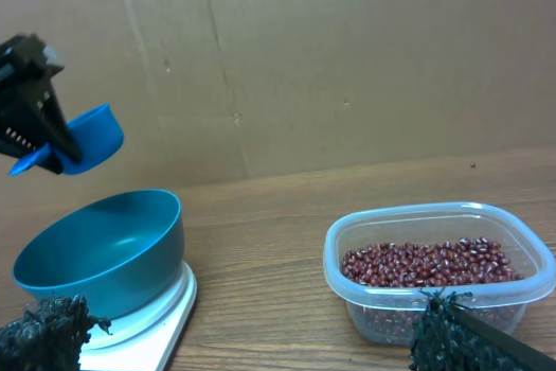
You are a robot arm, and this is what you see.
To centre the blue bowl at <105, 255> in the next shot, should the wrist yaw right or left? Left.
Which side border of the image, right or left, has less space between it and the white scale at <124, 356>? Left.
